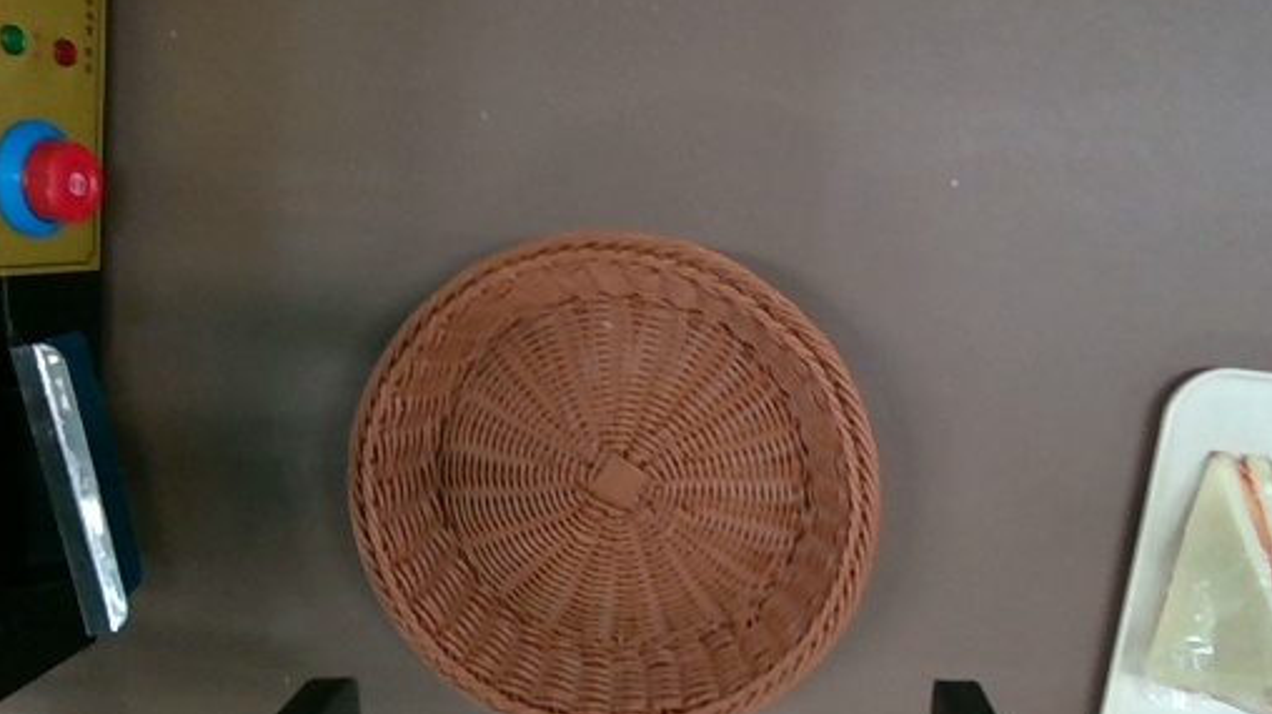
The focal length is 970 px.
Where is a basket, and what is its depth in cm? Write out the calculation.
Pixel: (614, 477)
Edge pixels: (351, 487), (877, 487)
Apparent size = 877 - 351 = 526 px
Actual size: about 29.0 cm
Depth = focal length * actual size / apparent size = 970 * 29.0 / 526 = 53.5 cm
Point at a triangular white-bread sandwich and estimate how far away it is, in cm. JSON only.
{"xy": [1245, 635], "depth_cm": 52.6}
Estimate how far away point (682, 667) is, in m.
0.577
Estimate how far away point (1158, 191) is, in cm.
54.2
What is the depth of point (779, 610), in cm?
56.7
